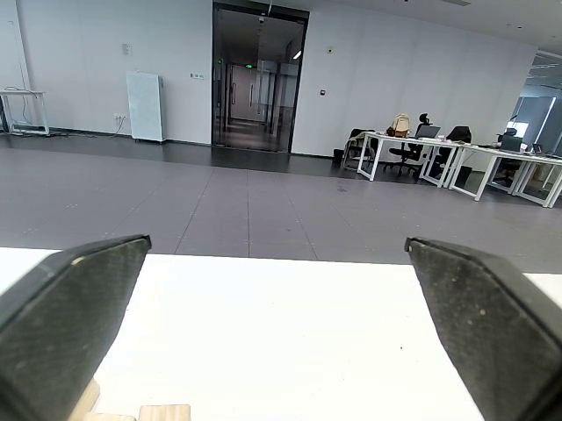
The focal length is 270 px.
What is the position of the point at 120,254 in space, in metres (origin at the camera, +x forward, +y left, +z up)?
(0.080, 0.048, -0.009)

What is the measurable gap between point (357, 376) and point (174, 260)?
0.976 feet

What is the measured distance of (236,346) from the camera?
0.28m

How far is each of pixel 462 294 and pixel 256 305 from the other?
298 millimetres

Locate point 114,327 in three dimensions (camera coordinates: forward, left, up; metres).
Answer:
(0.080, 0.049, -0.031)

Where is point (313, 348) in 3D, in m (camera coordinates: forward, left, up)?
(0.293, -0.038, -0.136)

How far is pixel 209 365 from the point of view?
10.18 inches

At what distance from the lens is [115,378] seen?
23.6cm

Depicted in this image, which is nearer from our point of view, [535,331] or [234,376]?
[535,331]

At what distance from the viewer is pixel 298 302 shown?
35.9 centimetres

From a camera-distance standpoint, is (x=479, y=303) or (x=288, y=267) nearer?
(x=479, y=303)

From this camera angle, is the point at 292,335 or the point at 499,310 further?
the point at 292,335

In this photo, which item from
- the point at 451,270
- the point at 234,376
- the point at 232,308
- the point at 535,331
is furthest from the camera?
the point at 232,308

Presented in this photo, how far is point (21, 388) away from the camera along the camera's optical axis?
0.05m

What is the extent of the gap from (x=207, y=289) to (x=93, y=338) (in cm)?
29.9

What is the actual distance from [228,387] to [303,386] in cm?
6.9

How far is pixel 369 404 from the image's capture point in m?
0.24

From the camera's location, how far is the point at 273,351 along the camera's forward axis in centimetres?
28.3

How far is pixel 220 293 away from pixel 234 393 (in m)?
0.14

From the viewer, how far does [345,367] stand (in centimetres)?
27.5

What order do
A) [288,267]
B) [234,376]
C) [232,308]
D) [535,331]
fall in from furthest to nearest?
[288,267]
[232,308]
[234,376]
[535,331]

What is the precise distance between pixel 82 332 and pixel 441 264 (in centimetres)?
9.7

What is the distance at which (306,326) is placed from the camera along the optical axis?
32.1cm
